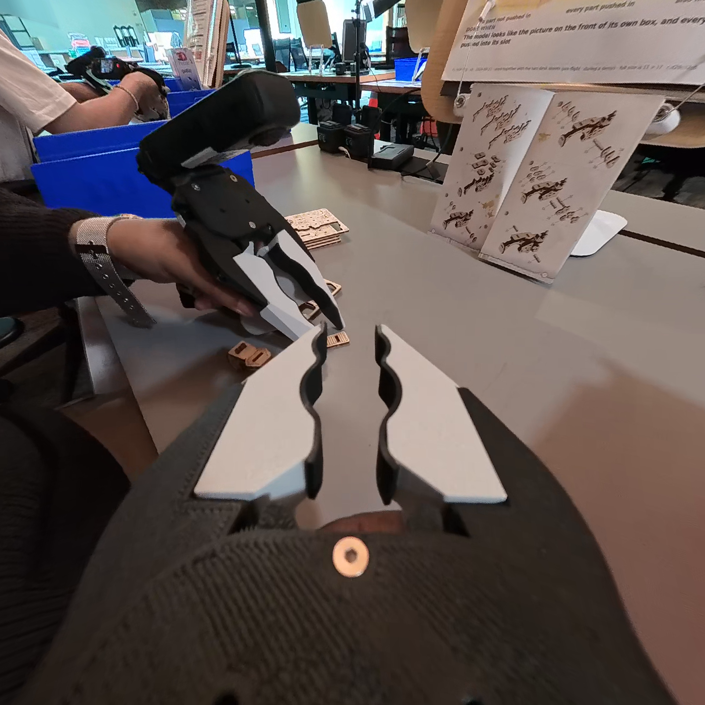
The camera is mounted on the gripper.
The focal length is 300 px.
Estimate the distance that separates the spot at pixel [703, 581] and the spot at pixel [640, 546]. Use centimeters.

About 2.5 cm

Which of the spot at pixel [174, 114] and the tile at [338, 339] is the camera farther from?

The spot at pixel [174, 114]

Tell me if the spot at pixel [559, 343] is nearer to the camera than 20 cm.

No

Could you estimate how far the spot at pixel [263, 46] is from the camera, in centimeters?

About 129.5 cm

